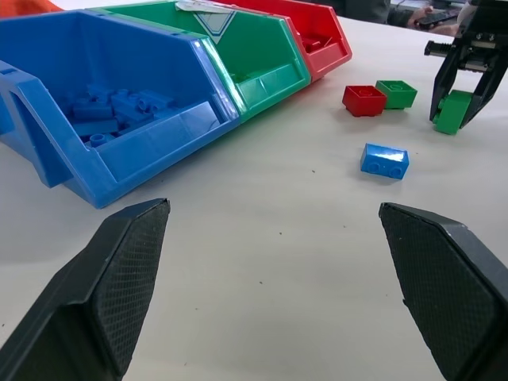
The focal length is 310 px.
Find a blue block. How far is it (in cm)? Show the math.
Position in the image: (382, 160)
Edge pixels: (361, 157), (408, 165)
Apparent span = sqrt((408 - 361)^2 + (165 - 157)^2) = 48 px
Actual span: about 3.4 cm
Distance = focal length * actual span / apparent span = 310 * 3.4 / 48 = 22.0 cm
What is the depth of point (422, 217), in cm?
8.2
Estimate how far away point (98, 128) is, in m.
0.227
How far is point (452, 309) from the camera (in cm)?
6.7
